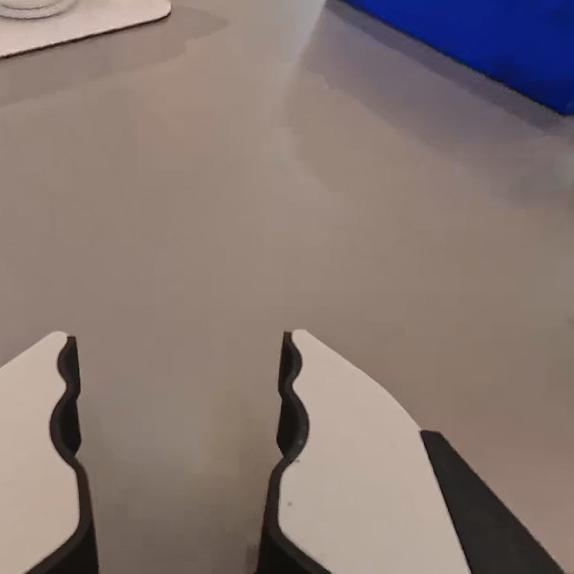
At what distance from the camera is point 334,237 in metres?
0.307

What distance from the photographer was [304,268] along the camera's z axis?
0.933 feet

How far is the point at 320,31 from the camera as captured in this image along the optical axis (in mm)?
502

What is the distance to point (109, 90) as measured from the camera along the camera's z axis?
1.254 feet

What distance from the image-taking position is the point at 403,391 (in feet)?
0.782

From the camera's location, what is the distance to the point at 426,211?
34.0 cm

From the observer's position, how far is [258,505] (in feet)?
0.605

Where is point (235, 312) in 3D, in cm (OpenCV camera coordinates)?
(-2.9, 1.6, 25.2)

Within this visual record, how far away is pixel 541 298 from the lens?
0.985 ft

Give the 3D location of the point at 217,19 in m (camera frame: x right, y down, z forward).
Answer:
(-0.073, -0.236, 0.491)

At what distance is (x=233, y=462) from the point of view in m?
0.195
